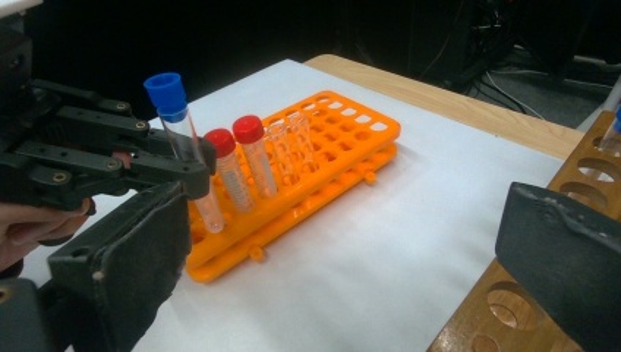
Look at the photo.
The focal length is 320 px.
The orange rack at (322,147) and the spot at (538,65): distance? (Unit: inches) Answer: Approximately 75.2 inches
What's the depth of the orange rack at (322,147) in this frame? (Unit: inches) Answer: Approximately 12.2 inches
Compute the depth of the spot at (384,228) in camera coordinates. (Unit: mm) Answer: Approximately 289 millimeters
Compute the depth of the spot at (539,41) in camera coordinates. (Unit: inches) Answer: Approximately 60.3 inches
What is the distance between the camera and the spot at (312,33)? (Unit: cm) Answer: Approximately 150.0 centimeters
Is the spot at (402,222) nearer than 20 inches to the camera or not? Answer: Yes
